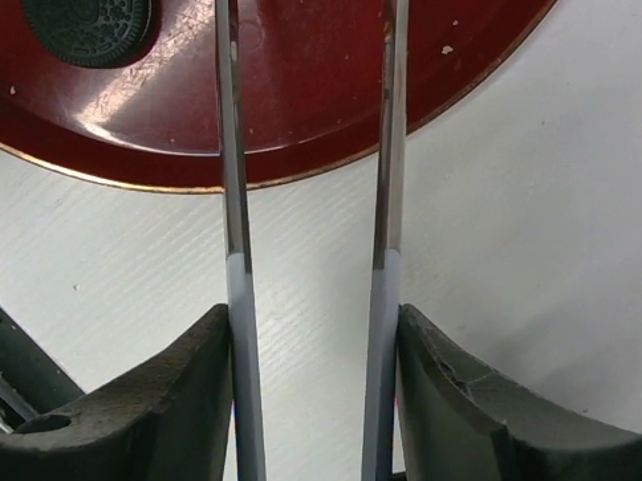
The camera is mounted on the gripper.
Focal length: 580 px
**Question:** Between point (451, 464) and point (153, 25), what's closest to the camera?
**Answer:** Point (451, 464).

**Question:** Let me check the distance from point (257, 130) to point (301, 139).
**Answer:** 1.7 centimetres.

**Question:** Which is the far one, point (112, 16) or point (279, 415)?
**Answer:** Point (279, 415).

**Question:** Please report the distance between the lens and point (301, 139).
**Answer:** 22.3 centimetres.

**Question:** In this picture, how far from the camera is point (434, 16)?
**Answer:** 21.2 centimetres.

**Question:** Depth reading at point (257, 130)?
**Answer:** 22.3 centimetres.

